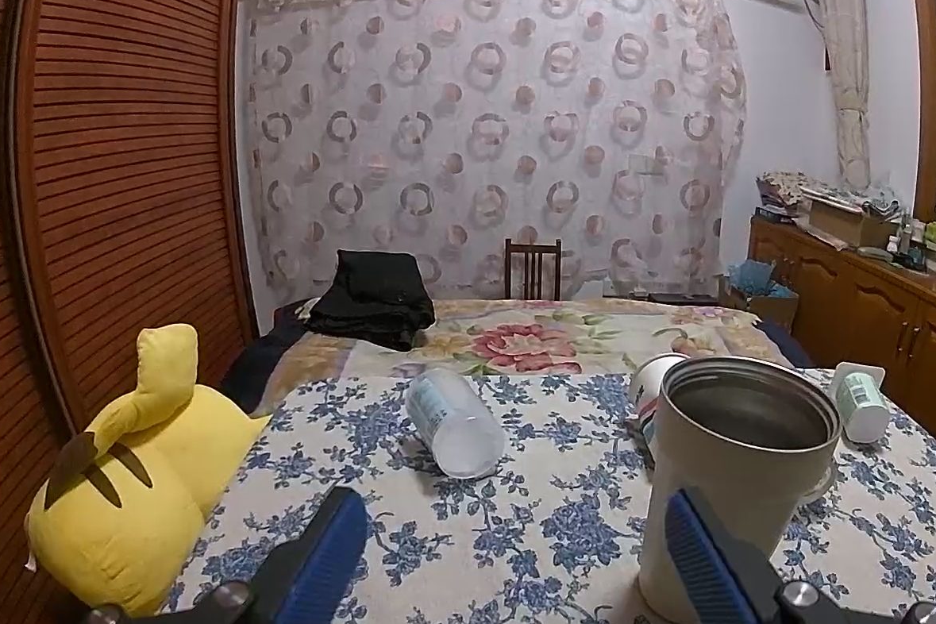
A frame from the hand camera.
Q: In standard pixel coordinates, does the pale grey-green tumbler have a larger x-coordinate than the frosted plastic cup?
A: Yes.
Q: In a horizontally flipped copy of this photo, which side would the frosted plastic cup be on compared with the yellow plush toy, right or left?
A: Left.
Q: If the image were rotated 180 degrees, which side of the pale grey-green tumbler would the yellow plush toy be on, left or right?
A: Right.
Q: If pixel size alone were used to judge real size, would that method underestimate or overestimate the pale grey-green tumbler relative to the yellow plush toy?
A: Overestimate.
